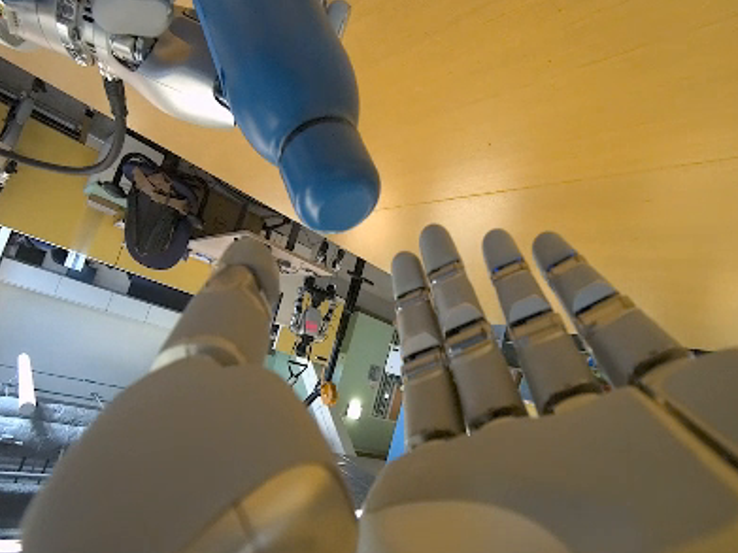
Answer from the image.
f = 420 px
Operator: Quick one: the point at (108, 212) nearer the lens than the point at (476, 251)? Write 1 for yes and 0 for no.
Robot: 0
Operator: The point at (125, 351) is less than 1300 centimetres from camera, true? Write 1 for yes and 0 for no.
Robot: 1
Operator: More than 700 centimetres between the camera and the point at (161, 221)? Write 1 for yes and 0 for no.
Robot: 0
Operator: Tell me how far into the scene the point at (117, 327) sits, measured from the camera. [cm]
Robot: 709 centimetres.
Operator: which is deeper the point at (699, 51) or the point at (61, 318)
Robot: The point at (61, 318).
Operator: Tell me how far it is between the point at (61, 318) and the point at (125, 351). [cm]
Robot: 100 centimetres.
